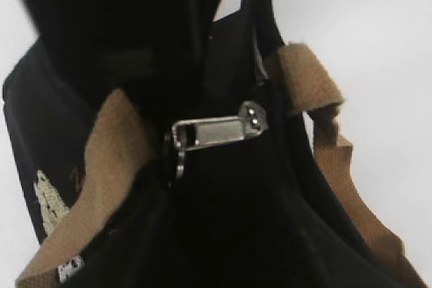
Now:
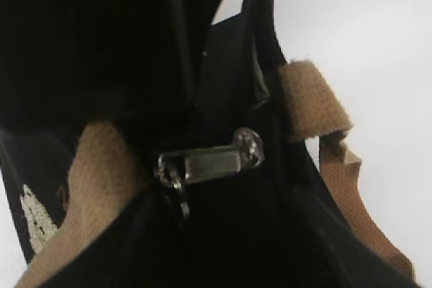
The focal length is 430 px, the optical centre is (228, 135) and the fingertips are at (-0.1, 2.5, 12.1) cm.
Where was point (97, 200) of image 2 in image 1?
[112, 170]
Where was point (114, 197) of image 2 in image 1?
[129, 163]
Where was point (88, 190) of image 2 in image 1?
[103, 161]
